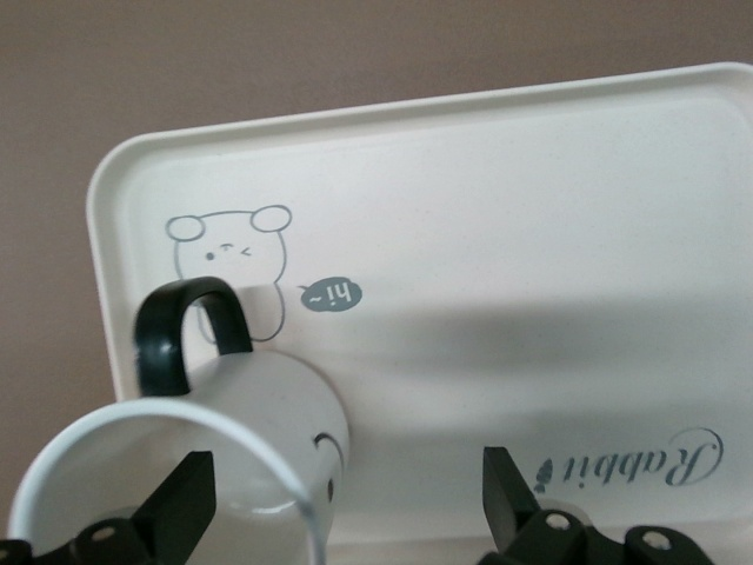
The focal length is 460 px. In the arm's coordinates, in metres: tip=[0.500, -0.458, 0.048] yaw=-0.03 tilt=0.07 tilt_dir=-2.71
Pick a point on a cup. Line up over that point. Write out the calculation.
Cup: at (257, 409)
Spot straight below the gripper: (365, 406)
Offset right in the image ≈ -0.028 m
Offset up in the image ≈ 0.026 m
Image right, in the arm's axes = (cos(yaw), sin(yaw)) = (cos(-0.03), sin(-0.03)) = (1.000, -0.030)
Image up, in the arm's axes = (-sin(yaw), cos(yaw)) = (0.030, 1.000)
Move = offset right · image right + offset up · image up = -0.028 · (1.000, -0.030) + 0.026 · (0.030, 1.000) = (-0.027, 0.027) m
Goal = tip + move = (0.500, -0.458) + (-0.027, 0.027) = (0.473, -0.431) m
Length of the move = √((-0.027)² + 0.027²) = 0.038 m
Lined up before the move (within 0.02 m)? 0.038 ≥ 0.02, so no
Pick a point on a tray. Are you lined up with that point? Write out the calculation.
Tray: at (513, 267)
Spot straight below the gripper: (365, 406)
Offset right in the image ≈ 0.068 m
Offset up in the image ≈ 0.064 m
Image right, in the arm's axes = (cos(yaw), sin(yaw)) = (cos(-0.03), sin(-0.03)) = (1.000, -0.030)
Image up, in the arm's axes = (-sin(yaw), cos(yaw)) = (0.030, 1.000)
Move = offset right · image right + offset up · image up = 0.068 · (1.000, -0.030) + 0.064 · (0.030, 1.000) = (0.070, 0.062) m
Goal = tip + move = (0.500, -0.458) + (0.070, 0.062) = (0.570, -0.396) m
Length of the move = √(0.070² + 0.062²) = 0.094 m
Lined up (within 0.02 m)? 0.094 ≥ 0.02, so no
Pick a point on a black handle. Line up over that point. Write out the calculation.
Black handle: at (160, 367)
Spot straight below the gripper: (365, 406)
Offset right in the image ≈ -0.057 m
Offset up in the image ≈ 0.040 m
Image right, in the arm's axes = (cos(yaw), sin(yaw)) = (cos(-0.03), sin(-0.03)) = (1.000, -0.030)
Image up, in the arm's axes = (-sin(yaw), cos(yaw)) = (0.030, 1.000)
Move = offset right · image right + offset up · image up = -0.057 · (1.000, -0.030) + 0.040 · (0.030, 1.000) = (-0.056, 0.042) m
Goal = tip + move = (0.500, -0.458) + (-0.056, 0.042) = (0.444, -0.416) m
Length of the move = √((-0.056)² + 0.042²) = 0.070 m
Lined up before the move (within 0.02 m)? 0.070 ≥ 0.02, so no
